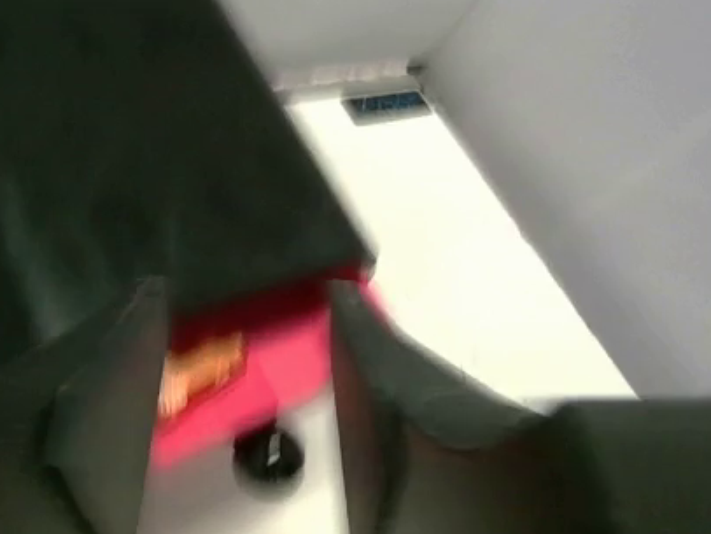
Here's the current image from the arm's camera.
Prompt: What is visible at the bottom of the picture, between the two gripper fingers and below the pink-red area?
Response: A round black object with a light mark

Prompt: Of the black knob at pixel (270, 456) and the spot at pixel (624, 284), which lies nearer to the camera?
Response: black knob at pixel (270, 456)

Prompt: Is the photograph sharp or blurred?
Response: The photograph is noticeably blurred.

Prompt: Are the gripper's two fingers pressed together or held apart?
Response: The two fingers are held apart, with a gap between them.

